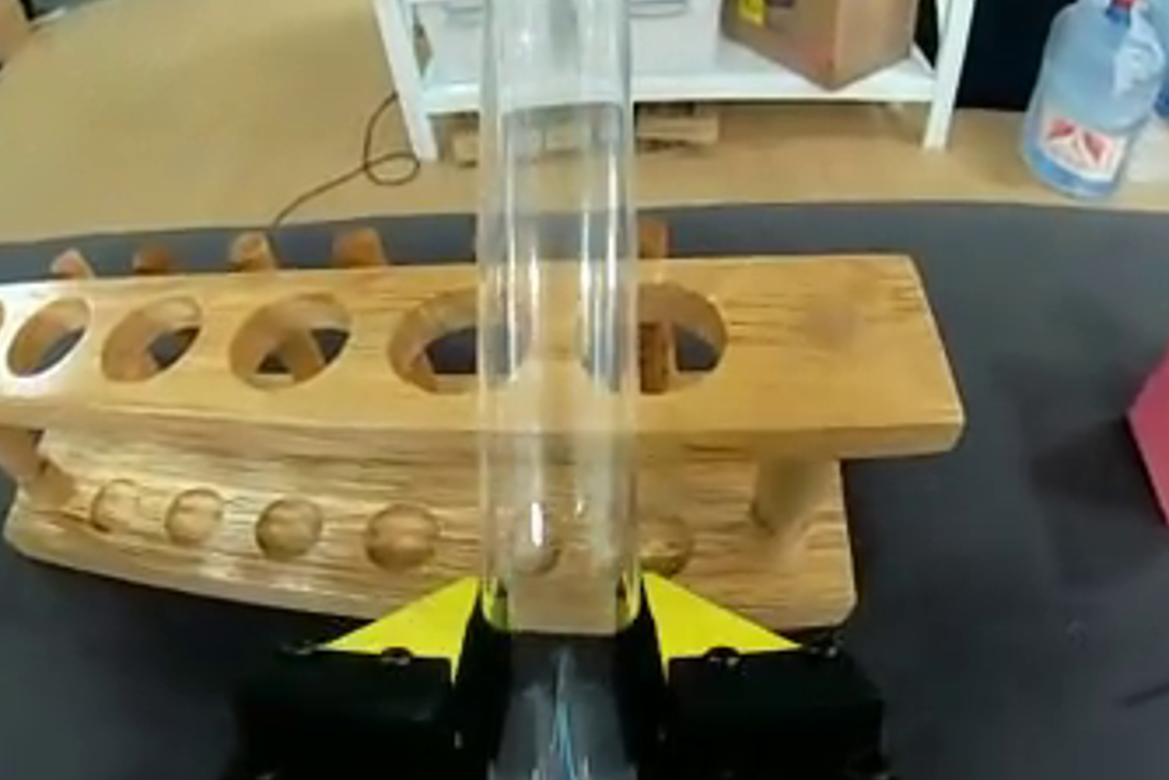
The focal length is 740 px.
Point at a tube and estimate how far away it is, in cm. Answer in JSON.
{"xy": [558, 383], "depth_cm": 9.6}
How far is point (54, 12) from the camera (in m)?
2.952
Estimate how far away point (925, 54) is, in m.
1.505
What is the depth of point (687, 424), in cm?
9.8
